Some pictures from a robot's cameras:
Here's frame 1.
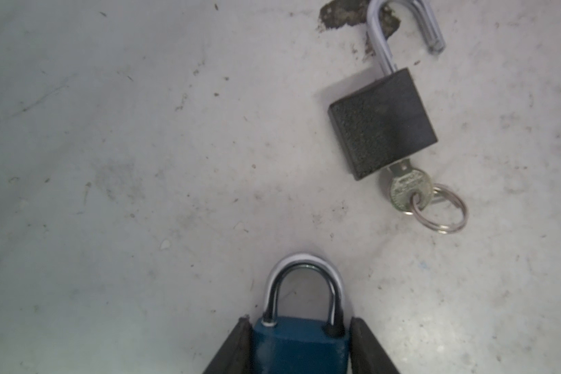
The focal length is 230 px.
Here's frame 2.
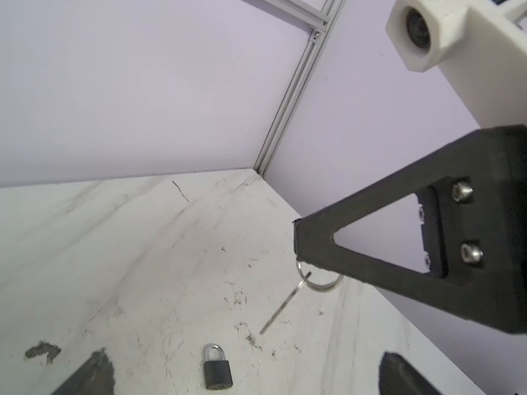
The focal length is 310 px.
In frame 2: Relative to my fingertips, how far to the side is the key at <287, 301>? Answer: Right 6.7 centimeters
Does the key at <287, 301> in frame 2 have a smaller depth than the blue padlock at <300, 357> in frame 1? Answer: No
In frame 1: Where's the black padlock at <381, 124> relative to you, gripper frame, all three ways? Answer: Right 2.9 centimeters, up 7.4 centimeters, forward 2.4 centimeters
